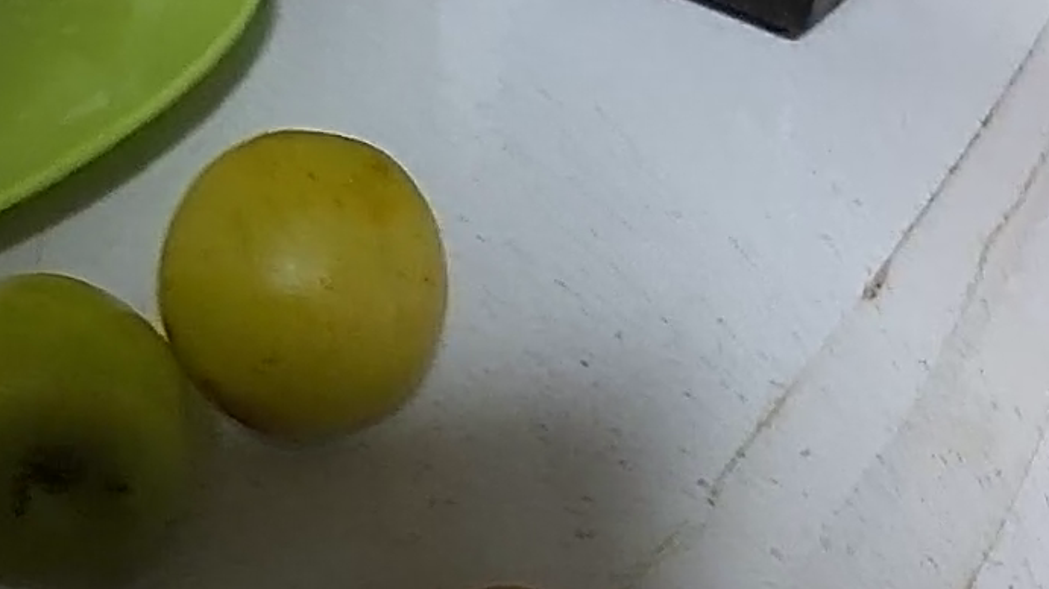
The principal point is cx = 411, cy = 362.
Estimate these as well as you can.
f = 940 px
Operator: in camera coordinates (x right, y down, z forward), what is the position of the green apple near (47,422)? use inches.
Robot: (-2.1, 0.2, 4.8)
